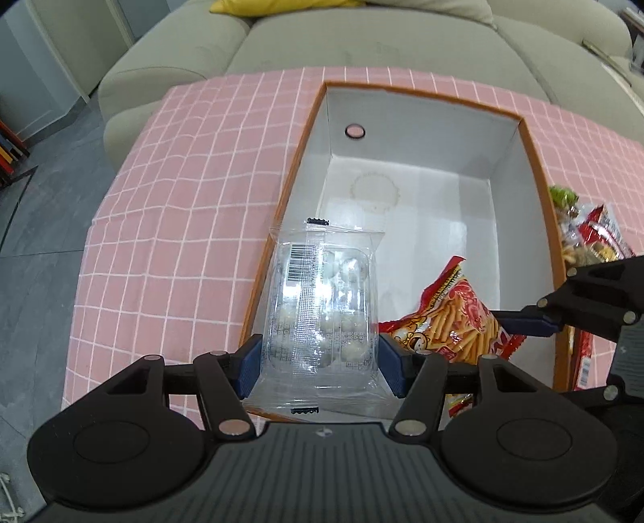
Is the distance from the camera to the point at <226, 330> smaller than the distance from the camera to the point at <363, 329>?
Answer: No.
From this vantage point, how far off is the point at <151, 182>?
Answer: 373 millimetres.
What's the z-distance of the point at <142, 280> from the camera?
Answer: 313 millimetres.
